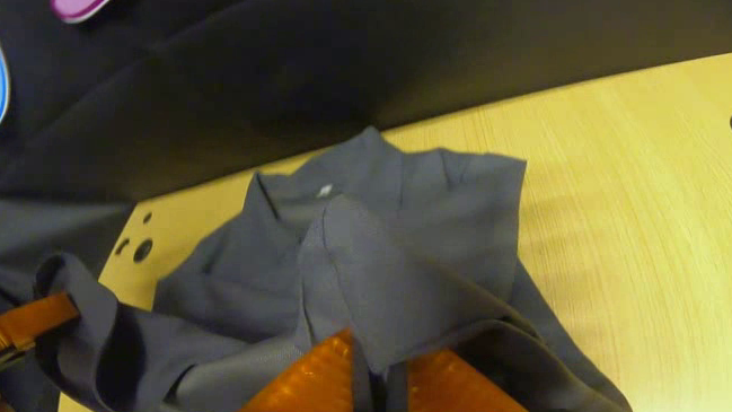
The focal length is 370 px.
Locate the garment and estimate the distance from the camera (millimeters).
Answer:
[424, 233], 304 millimeters

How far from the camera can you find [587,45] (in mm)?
277

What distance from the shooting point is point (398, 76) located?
32.6 centimetres

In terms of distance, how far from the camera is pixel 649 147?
0.260 metres

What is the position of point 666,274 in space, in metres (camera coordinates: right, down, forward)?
(0.218, 0.064, 0.192)

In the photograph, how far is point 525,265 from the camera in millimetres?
257

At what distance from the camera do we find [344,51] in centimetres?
28.9

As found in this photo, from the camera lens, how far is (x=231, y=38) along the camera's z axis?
261 mm

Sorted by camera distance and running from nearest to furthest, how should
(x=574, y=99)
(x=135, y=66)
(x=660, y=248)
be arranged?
(x=660, y=248) < (x=135, y=66) < (x=574, y=99)

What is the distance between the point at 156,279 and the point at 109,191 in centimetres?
24.9

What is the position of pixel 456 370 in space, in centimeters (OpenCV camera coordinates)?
(3.0, 6.3, 10.7)

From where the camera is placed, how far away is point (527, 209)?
0.943 feet

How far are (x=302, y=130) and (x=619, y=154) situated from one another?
34.3 centimetres

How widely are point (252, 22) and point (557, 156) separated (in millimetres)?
306

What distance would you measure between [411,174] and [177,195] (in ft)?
1.407

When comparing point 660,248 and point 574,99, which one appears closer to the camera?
point 660,248

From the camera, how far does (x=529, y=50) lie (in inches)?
11.39

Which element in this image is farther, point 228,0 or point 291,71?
point 291,71
